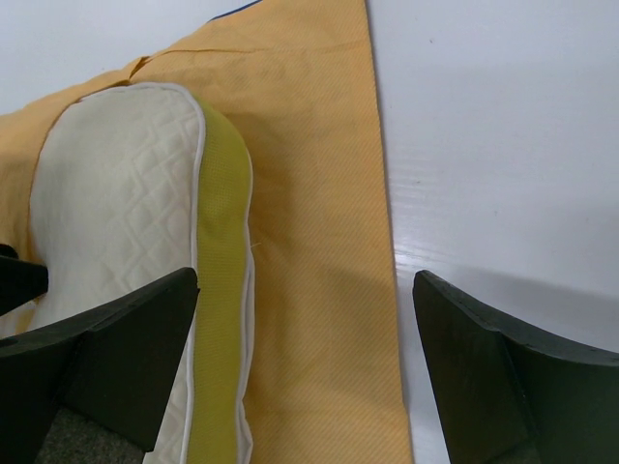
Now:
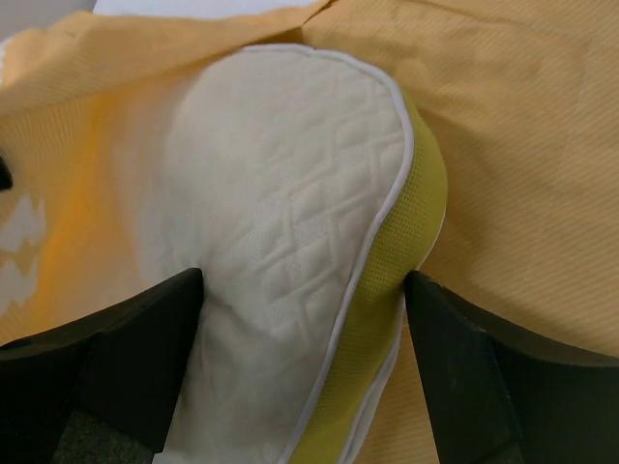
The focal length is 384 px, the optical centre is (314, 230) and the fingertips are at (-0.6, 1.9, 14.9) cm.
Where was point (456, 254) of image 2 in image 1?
[279, 197]
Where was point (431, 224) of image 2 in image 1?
[240, 166]
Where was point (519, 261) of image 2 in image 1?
[313, 184]
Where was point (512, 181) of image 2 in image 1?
[292, 138]
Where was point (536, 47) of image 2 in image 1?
[279, 60]
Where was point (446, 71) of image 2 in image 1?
[232, 85]
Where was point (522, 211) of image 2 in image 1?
[304, 154]
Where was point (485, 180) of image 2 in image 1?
[277, 144]
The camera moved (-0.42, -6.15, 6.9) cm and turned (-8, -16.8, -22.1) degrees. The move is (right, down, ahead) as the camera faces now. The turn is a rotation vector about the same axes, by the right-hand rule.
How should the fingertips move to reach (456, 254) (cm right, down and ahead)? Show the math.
Match in image 1: (279, 197)
Lens distortion: small
Without the rotation = (279, 197) rotated by (8, 16.8, 22.1) degrees = (417, 153)
Shift in y = 153 - 254 = -101 px
Pixels from centre = 153 - 230 = -77 px
Depth = (focal length * move down - pixels from centre * move ahead) / shift = (384 * (-6.15) - (-77) * 6.9) / (-101) = (-2361.6 - (-531.3)) / (-101) = -1830.3 / (-101) = 18.1 cm
Right of the camera = (x - centre x) * depth / focal length = (456 - 314) * 18.1 / 384 = 6.7 cm
Down from the camera = (y - centre y) * depth / focal length = (254 - 230) * 18.1 / 384 = 1.1 cm
From the fingertips = (right, down, depth) - fingertips = (6.7, 1.1, 18.1) - (-0.6, 1.9, 14.9) = (7.3, -0.8, 3.2) cm
Between the fingers? no
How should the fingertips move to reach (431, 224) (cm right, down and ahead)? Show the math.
Match in image 1: (240, 166)
Lens distortion: small
Without the rotation = (240, 166) rotated by (8, 16.8, 22.1) degrees = (392, 108)
Shift in y = 108 - 224 = -116 px
Pixels from centre = 108 - 230 = -122 px
Depth = (focal length * move down - pixels from centre * move ahead) / shift = (384 * (-6.15) - (-122) * 6.9) / (-116) = (-2361.6 - (-841.8)) / (-116) = -1519.8 / (-116) = 13.1 cm
Right of the camera = (x - centre x) * depth / focal length = (431 - 314) * 13.1 / 384 = 4.0 cm
Down from the camera = (y - centre y) * depth / focal length = (224 - 230) * 13.1 / 384 = -0.2 cm
From the fingertips = (right, down, depth) - fingertips = (4.0, -0.2, 13.1) - (-0.6, 1.9, 14.9) = (4.6, -2.1, -1.8) cm
Between the fingers? no
